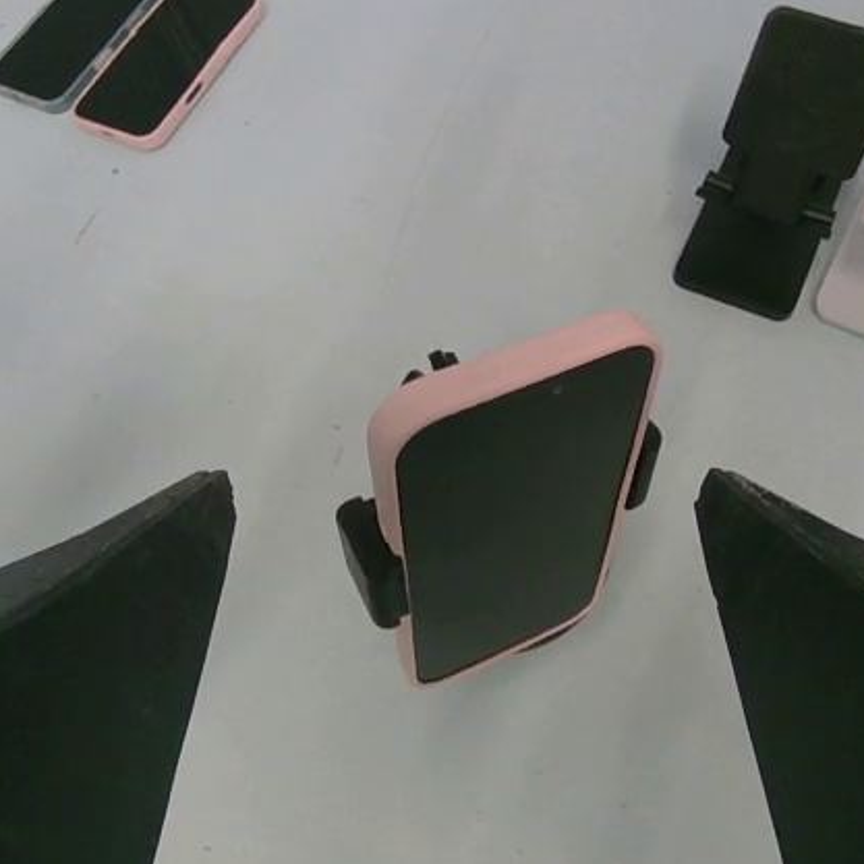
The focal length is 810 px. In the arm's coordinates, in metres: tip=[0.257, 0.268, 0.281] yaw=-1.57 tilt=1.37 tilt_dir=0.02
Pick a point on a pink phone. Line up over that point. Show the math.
Pink phone: pixel (504, 456)
Where the gripper would land: (517, 649)
Error right in the picture ≈ 0.005 m
Error up in the picture ≈ 0.025 m
Picture right, in the arm's axes = (cos(yaw), sin(yaw)) = (cos(-1.57), sin(-1.57)) = (0.001, -1.000)
Picture up, in the arm's axes = (-sin(yaw), cos(yaw)) = (1.000, 0.001)
Move = error right * picture right + error up * picture up = 0.005 * (0.001, -1.000) + 0.025 * (1.000, 0.001) = (0.025, -0.005) m
New position = tip + move = (0.257, 0.268) + (0.025, -0.005) = (0.282, 0.263) m
Distance to move = sqrt(0.025^2 + (-0.005)^2) = 0.025 m
Lined up to begin with (within 0.02 m)? 0.025 >= 0.02, so no
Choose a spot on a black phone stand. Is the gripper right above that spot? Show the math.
Black phone stand: pixel (821, 77)
Where the gripper would land: (517, 649)
Error right in the picture ≈ 0.154 m
Error up in the picture ≈ 0.261 m
Picture right, in the arm's axes = (cos(yaw), sin(yaw)) = (cos(-1.57), sin(-1.57)) = (0.001, -1.000)
Picture up, in the arm's axes = (-sin(yaw), cos(yaw)) = (1.000, 0.001)
Move = error right * picture right + error up * picture up = 0.154 * (0.001, -1.000) + 0.261 * (1.000, 0.001) = (0.261, -0.154) m
New position = tip + move = (0.257, 0.268) + (0.261, -0.154) = (0.518, 0.114) m
Distance to move = sqrt(0.261^2 + (-0.154)^2) = 0.303 m
Lined up (within 0.02 m)? 0.303 >= 0.02, so no
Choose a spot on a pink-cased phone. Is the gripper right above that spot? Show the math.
Pink-cased phone: pixel (434, 398)
Where the gripper would land: (517, 649)
Error right in the picture ≈ -0.008 m
Error up in the picture ≈ 0.028 m
Picture right, in the arm's axes = (cos(yaw), sin(yaw)) = (cos(-1.57), sin(-1.57)) = (0.001, -1.000)
Picture up, in the arm's axes = (-sin(yaw), cos(yaw)) = (1.000, 0.001)
Move = error right * picture right + error up * picture up = -0.008 * (0.001, -1.000) + 0.028 * (1.000, 0.001) = (0.028, 0.008) m
New position = tip + move = (0.257, 0.268) + (0.028, 0.008) = (0.285, 0.276) m
Distance to move = sqrt(0.028^2 + 0.008^2) = 0.029 m
Lined up (within 0.02 m)? 0.029 >= 0.02, so no
